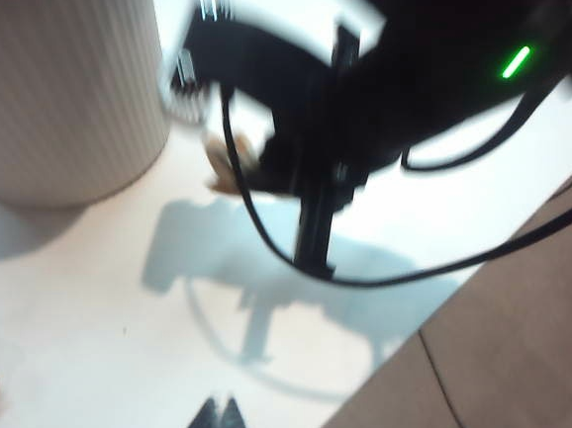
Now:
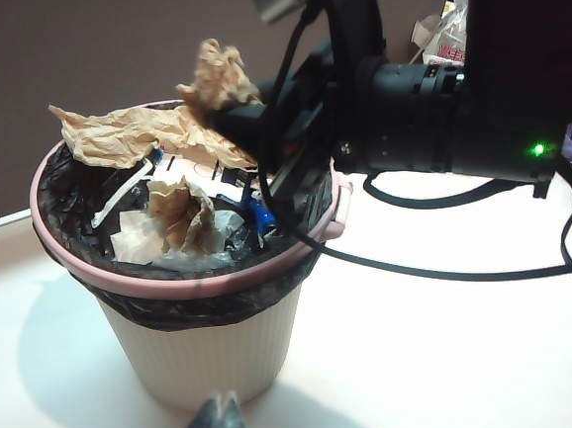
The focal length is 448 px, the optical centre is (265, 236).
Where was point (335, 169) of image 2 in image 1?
moved
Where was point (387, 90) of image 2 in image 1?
moved
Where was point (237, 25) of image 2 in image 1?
out of view
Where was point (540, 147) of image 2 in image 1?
moved
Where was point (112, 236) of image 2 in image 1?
out of view
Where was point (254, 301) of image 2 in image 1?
out of view
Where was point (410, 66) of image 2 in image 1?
moved
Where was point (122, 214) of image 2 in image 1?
out of view
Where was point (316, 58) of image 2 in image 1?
moved
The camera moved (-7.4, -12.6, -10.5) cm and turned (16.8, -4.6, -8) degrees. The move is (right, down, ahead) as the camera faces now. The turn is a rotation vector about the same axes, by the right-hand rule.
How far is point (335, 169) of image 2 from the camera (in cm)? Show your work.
Same point in image 1: it moved, so can't triangulate
Depth by eye ≈ 27.2 cm
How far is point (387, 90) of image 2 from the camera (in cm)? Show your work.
Same point in image 1: it moved, so can't triangulate
Depth by eye ≈ 23.3 cm
